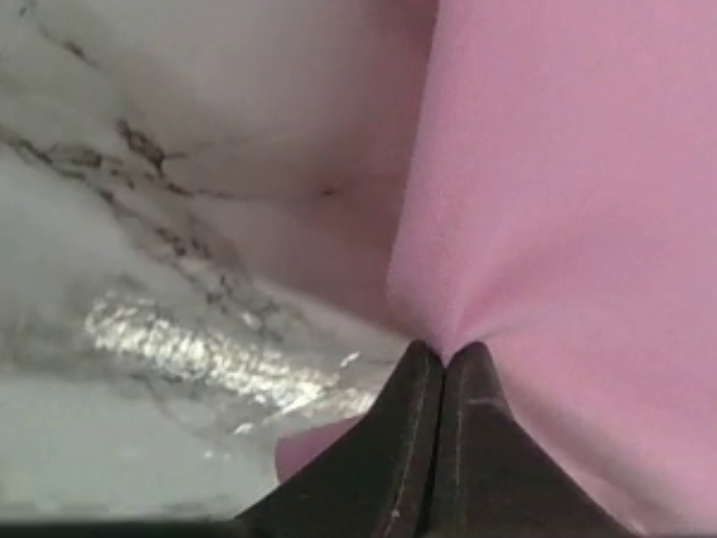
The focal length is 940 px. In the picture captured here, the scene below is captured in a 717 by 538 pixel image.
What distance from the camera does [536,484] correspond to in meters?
0.09

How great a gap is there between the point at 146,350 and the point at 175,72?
0.07m

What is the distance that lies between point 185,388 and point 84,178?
60mm

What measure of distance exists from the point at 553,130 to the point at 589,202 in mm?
26

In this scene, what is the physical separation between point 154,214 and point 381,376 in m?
0.08

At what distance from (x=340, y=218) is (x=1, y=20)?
0.09 meters

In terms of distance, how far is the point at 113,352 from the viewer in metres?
0.24

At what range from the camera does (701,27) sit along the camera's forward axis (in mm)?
273

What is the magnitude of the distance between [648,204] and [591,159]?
2.7 cm

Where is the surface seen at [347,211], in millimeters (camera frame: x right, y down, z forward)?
(-2, -16, 256)

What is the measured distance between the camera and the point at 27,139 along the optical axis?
0.22 meters

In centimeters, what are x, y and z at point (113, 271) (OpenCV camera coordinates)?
(-5.8, 0.0, 23.6)

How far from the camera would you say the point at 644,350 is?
0.29 m

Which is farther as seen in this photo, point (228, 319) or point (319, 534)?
point (228, 319)

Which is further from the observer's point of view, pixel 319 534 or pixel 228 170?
pixel 228 170

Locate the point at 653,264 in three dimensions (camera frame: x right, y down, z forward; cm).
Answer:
(9.3, -0.1, 28.6)

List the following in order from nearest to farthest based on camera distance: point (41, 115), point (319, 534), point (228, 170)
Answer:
point (319, 534)
point (41, 115)
point (228, 170)

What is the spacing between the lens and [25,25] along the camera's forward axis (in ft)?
0.70

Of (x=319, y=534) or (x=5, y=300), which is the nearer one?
(x=319, y=534)

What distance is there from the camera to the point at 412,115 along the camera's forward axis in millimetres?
256

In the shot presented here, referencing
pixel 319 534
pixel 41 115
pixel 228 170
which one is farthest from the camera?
pixel 228 170

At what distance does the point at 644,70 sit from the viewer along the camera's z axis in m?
0.27

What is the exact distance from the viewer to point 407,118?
255mm
